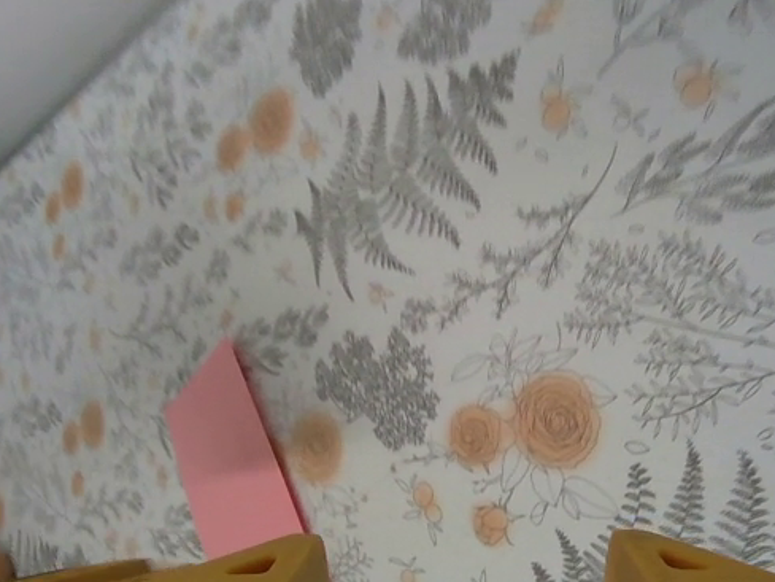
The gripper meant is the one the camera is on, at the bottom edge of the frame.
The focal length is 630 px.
Q: How far would my fingertips travel in a straight line to get to the drawn rose at column 555, row 407? [cm] No need to be exact. Digits only.
A: 17
Q: How far would my fingertips travel in a straight line to get to the pink paper at column 231, row 473? [cm] No need to be exact. Digits only.
A: 33
